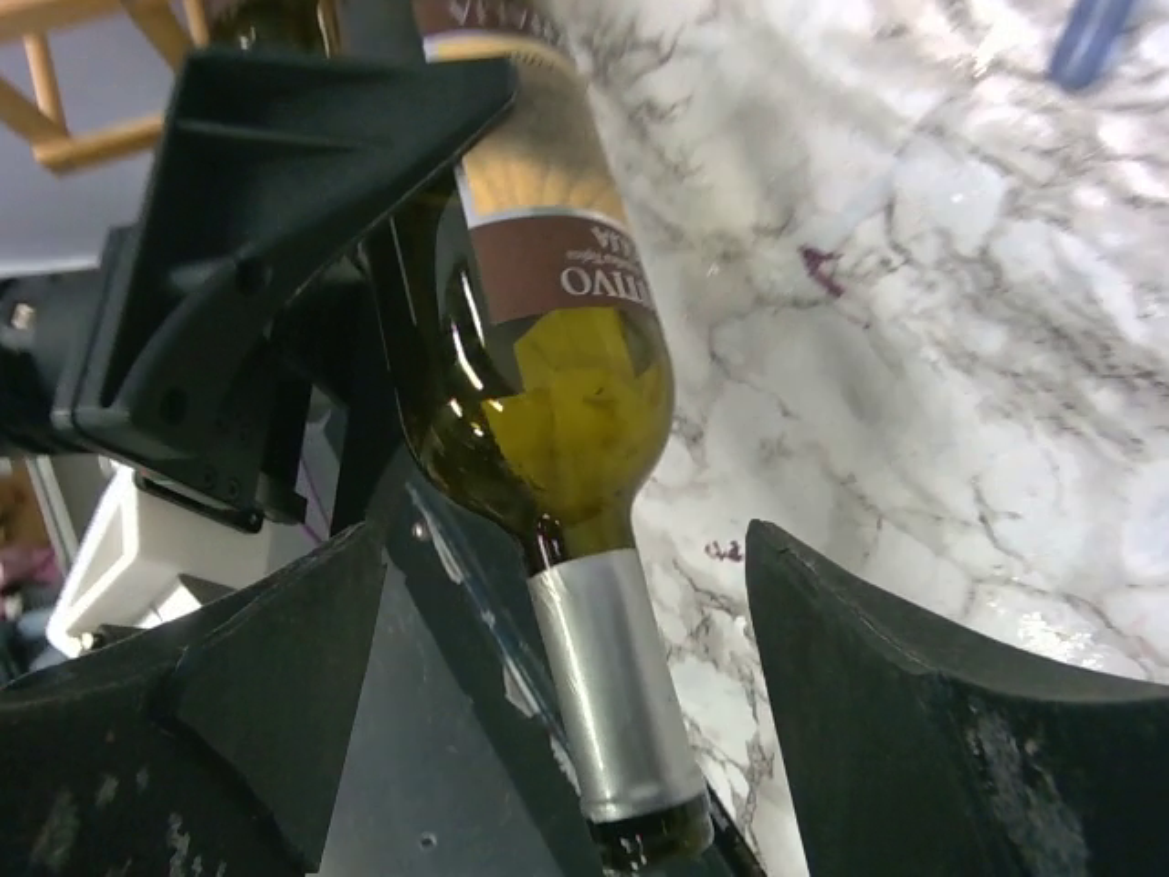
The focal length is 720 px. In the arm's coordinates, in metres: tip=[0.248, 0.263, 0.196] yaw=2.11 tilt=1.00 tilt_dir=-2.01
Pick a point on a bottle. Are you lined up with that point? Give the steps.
Bottle: pixel (525, 342)
Going straight down, the gripper lands at: (876, 454)
Offset right in the image ≈ -0.018 m
Offset up in the image ≈ 0.041 m
Image right, in the arm's axes = (cos(yaw), sin(yaw)) = (cos(2.11), sin(2.11)) = (-0.513, 0.858)
Image up, in the arm's axes = (-sin(yaw), cos(yaw)) = (-0.858, -0.513)
Move = offset right × image right + offset up × image up = -0.018 × (-0.513, 0.858) + 0.041 × (-0.858, -0.513) = (-0.026, -0.036) m
Target = tip + move = (0.248, 0.263) + (-0.026, -0.036) = (0.222, 0.227) m
Distance to move = √((-0.026)² + (-0.036)²) = 0.044 m
Lined up (within 0.02 m)? 0.044 ≥ 0.02, so no
